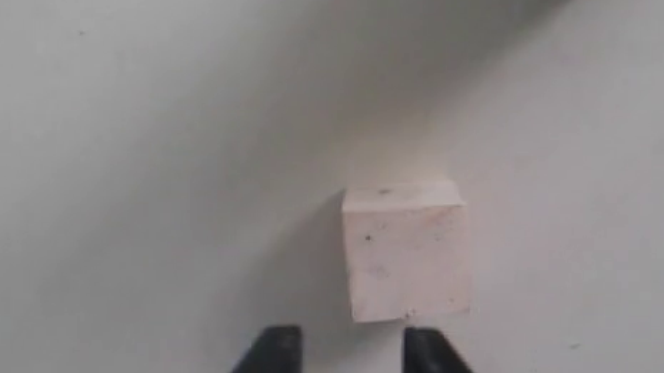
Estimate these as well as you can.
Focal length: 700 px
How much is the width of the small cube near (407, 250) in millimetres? It's about 39 mm across.
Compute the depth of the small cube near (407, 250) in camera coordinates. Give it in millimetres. About 228 mm from the camera.
